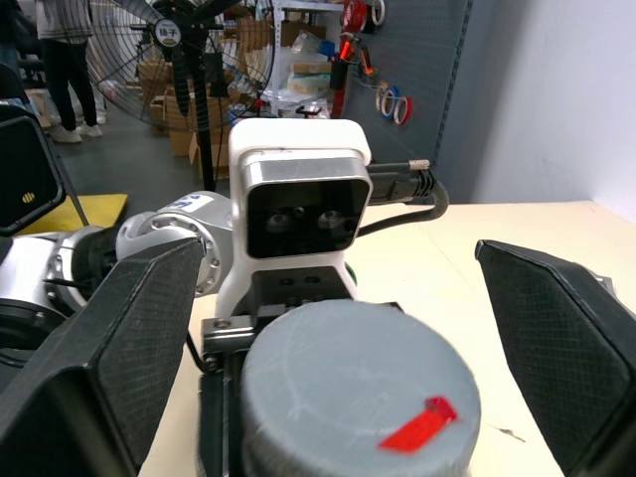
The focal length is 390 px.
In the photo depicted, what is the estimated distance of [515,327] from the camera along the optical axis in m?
0.08

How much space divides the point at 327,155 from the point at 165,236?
5.37 inches

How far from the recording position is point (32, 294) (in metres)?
0.25

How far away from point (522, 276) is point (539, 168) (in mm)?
928

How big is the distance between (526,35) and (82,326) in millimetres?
1062

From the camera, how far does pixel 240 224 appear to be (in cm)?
13.3

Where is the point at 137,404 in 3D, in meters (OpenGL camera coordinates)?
(-0.029, -0.028, -0.065)

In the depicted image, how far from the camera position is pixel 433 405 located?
7.1 centimetres

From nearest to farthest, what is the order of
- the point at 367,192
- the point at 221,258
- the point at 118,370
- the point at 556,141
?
the point at 118,370
the point at 367,192
the point at 221,258
the point at 556,141

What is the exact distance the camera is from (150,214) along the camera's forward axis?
9.40 inches

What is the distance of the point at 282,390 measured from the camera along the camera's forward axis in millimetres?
70

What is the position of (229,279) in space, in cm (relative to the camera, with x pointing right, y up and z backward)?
(-3.5, -1.8, -16.4)

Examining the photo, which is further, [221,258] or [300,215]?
[221,258]

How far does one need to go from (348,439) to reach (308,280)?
9.0 cm

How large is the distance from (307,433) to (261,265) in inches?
3.53

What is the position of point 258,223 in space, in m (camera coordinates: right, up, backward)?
(-0.018, 0.004, -0.131)

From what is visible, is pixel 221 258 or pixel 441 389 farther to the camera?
pixel 221 258

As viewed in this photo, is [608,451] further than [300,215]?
No

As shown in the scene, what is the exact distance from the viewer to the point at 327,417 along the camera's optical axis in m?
0.06

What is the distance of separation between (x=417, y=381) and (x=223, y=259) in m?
0.18

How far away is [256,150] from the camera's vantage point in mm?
126

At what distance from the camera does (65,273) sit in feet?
0.83

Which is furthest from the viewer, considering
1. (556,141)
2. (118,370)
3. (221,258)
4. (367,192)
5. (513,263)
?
(556,141)
